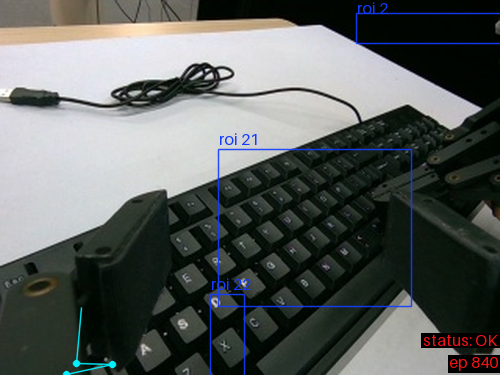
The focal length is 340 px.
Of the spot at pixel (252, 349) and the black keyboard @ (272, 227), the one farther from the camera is the black keyboard @ (272, 227).
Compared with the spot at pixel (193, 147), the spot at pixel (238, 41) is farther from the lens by 206 millimeters.
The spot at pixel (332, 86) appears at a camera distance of 441 millimeters.
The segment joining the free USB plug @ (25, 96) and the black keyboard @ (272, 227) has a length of 228 millimeters.
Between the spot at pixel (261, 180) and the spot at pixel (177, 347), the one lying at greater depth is the spot at pixel (261, 180).
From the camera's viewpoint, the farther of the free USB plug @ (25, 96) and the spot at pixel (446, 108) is the spot at pixel (446, 108).
